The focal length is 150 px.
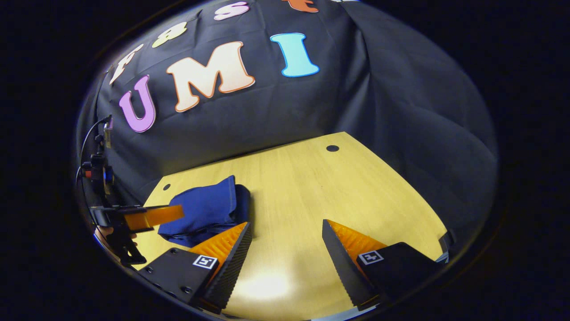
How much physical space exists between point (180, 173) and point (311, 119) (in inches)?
28.57

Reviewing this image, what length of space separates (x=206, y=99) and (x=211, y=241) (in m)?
0.574

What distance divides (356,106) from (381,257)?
0.780m

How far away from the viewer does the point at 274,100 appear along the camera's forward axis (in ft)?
1.717

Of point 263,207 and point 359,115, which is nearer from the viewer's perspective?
point 263,207

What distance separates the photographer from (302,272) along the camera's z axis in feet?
0.662

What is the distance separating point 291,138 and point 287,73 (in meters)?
0.330

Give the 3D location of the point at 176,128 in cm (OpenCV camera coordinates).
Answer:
(-48.2, -18.1, 49.0)

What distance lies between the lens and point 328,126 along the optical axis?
0.666 meters

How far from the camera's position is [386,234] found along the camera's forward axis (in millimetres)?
220

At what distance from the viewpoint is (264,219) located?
337 millimetres

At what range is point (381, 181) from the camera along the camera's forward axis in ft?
1.165

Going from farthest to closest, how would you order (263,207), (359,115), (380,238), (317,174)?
(359,115) → (317,174) → (263,207) → (380,238)

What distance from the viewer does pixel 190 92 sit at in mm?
426

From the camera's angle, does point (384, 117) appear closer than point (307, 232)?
No

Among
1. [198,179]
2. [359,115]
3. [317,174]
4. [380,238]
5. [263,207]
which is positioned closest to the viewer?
[380,238]

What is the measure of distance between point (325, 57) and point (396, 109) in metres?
0.460

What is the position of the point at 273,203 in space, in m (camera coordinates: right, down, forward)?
(-0.031, 0.120, 0.375)

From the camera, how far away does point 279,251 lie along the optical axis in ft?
0.831

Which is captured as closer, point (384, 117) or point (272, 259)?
point (272, 259)

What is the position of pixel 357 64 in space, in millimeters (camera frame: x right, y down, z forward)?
(366, -571, 497)

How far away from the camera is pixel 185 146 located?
0.557 meters

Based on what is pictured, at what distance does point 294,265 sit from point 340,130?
69.6 centimetres
